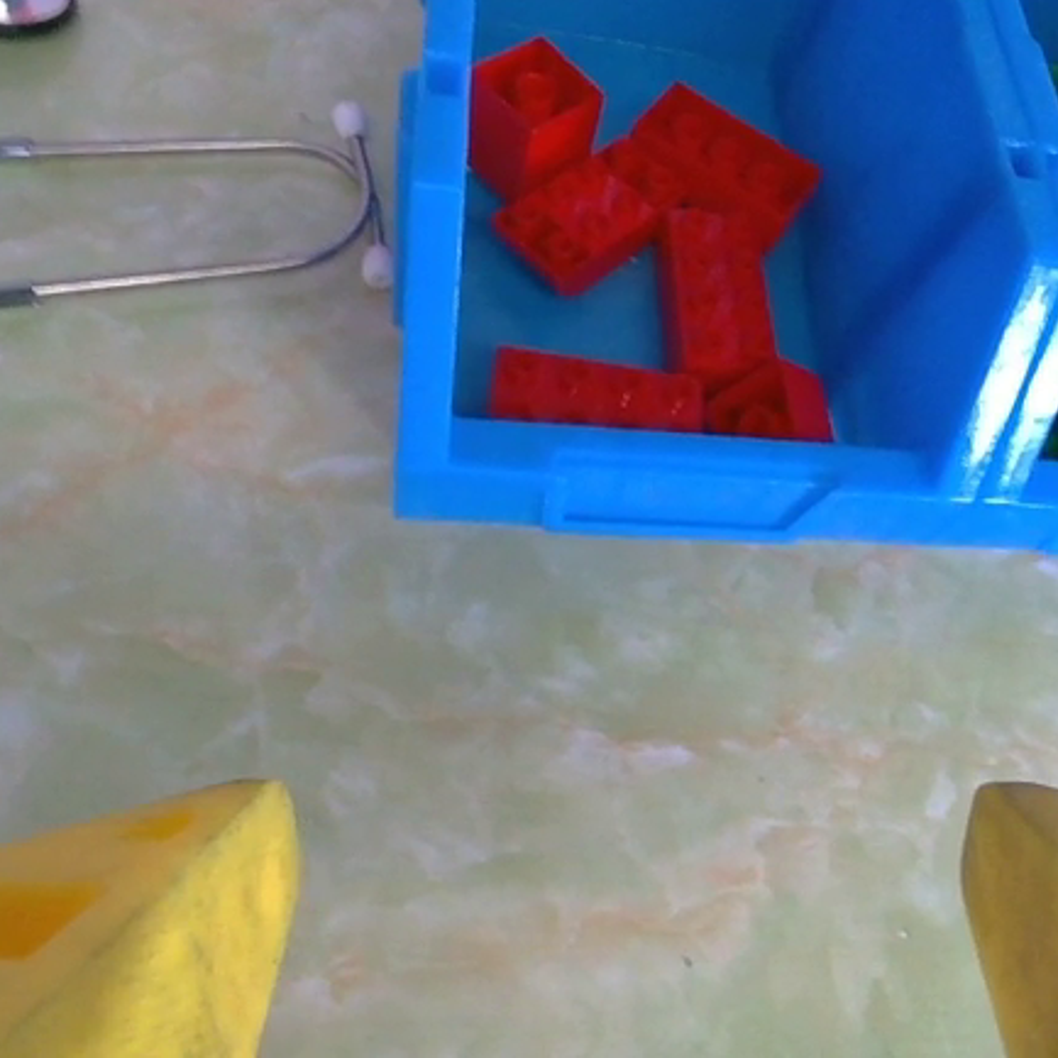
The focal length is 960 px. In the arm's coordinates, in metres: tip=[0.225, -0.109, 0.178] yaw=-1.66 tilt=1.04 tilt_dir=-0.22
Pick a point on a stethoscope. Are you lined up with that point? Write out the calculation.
Stethoscope: at (103, 204)
Where the gripper would land if lowered straight down: (474, 914)
Error right in the image ≈ -0.138 m
Error up in the image ≈ 0.200 m
Image right, in the arm's axes = (cos(yaw), sin(yaw)) = (cos(-1.66), sin(-1.66)) = (-0.089, -0.996)
Image up, in the arm's axes = (-sin(yaw), cos(yaw)) = (0.996, -0.089)
Move = error right × image right + error up × image up = -0.138 × (-0.089, -0.996) + 0.200 × (0.996, -0.089) = (0.211, 0.120) m
Goal = tip + move = (0.225, -0.109) + (0.211, 0.120) = (0.436, 0.011) m
Distance to move = √(0.211² + 0.120²) = 0.243 m
Lined up (within 0.02 m)? 0.243 ≥ 0.02, so no
